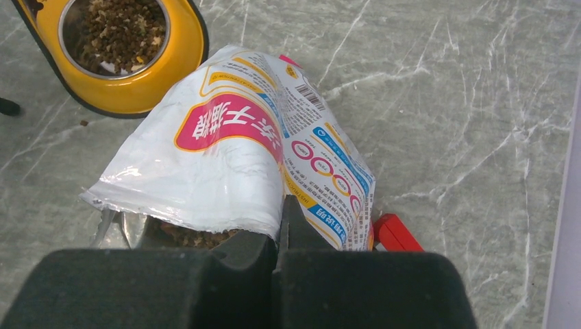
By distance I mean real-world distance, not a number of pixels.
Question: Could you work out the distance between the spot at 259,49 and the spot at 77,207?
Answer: roughly 0.333 metres

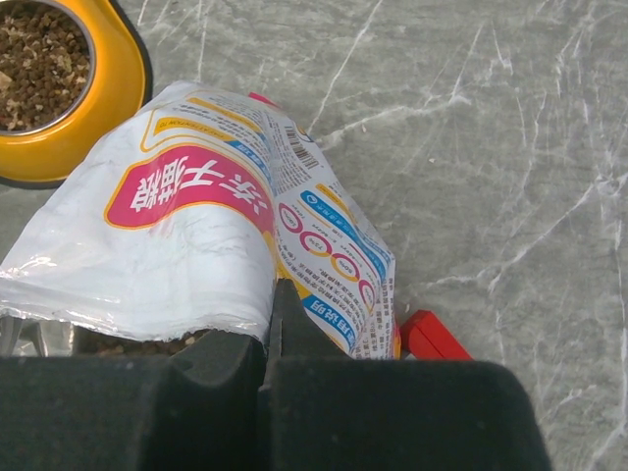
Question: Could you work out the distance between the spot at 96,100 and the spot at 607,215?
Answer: roughly 0.524 metres

